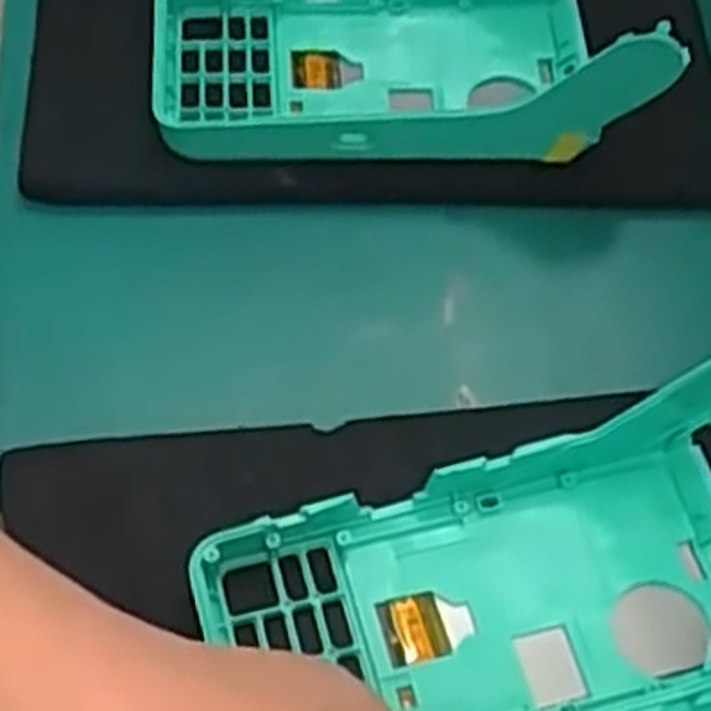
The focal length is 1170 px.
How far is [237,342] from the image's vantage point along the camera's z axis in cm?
42.0

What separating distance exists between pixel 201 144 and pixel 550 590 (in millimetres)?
183

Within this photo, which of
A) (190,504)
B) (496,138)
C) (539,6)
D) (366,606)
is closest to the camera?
(366,606)

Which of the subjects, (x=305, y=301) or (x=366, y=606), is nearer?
(x=366, y=606)

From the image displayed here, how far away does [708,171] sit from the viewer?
42.2 centimetres

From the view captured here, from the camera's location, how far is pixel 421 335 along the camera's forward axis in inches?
16.54

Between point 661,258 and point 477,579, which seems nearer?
point 477,579

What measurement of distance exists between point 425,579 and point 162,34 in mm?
215

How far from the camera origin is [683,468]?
35.0 centimetres

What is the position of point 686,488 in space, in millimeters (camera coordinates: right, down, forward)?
(97, 39, 347)

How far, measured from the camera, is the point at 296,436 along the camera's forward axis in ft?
1.167

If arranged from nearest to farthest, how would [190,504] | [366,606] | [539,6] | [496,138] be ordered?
[366,606] → [190,504] → [496,138] → [539,6]

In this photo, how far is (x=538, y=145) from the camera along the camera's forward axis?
40.5cm

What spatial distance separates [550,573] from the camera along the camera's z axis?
333 mm

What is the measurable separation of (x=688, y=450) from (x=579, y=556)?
0.047 m

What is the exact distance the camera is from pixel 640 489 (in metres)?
0.347

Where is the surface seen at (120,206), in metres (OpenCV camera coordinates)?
(-0.080, -0.051, 0.398)

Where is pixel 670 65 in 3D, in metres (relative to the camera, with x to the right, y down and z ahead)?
(0.101, -0.093, 0.380)

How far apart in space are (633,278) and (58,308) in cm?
20.1

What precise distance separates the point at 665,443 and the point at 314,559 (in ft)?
0.358

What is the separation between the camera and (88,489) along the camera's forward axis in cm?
35.1

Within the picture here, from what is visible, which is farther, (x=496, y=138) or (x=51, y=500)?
(x=496, y=138)

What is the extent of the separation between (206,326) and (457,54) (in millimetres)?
137
